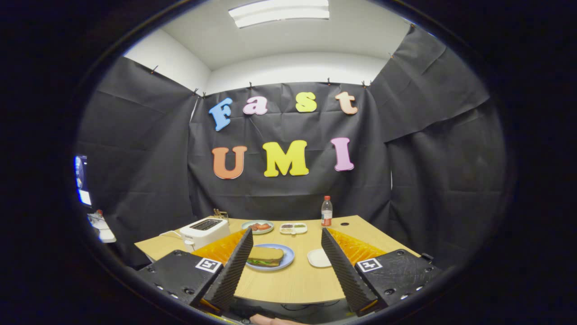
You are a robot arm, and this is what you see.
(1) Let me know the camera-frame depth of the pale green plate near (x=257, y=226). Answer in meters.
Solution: 0.767 m.
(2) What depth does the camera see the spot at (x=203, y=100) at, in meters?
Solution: 1.247 m.
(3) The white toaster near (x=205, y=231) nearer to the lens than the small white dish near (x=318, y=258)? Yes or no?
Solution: Yes.
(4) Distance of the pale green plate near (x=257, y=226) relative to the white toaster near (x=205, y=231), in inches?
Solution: 16.9 in.
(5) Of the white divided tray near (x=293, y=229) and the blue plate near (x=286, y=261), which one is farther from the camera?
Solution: The white divided tray.
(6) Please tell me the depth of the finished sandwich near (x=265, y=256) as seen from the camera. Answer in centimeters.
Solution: 41.5 cm.
